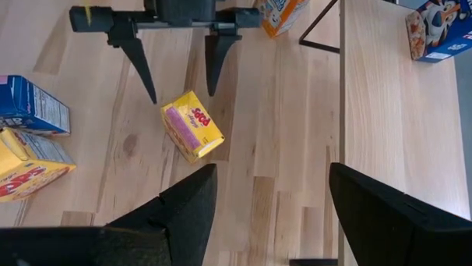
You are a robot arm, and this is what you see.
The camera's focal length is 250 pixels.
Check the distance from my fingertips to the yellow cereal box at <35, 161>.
10.8 in, roughly.

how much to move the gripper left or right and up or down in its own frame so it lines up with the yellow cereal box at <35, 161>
Go 9.2 in left and 2.5 in down.

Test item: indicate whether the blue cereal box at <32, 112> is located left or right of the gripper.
Left.

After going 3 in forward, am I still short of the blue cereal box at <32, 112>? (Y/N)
Y

